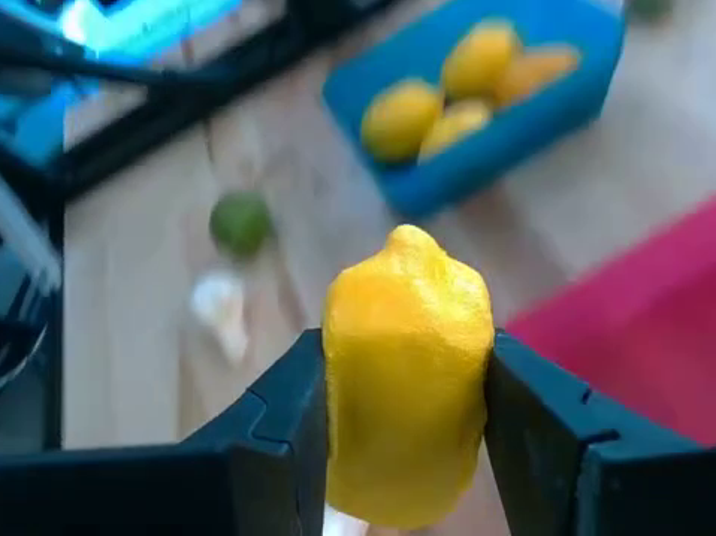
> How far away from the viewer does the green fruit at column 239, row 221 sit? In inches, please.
About 15.2 in from the camera.
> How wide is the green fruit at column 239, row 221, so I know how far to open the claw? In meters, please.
0.047 m wide.
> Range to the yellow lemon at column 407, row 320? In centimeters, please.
Estimated at 9.2 cm.
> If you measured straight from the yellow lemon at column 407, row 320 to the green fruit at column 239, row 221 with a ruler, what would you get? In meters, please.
Approximately 0.319 m.
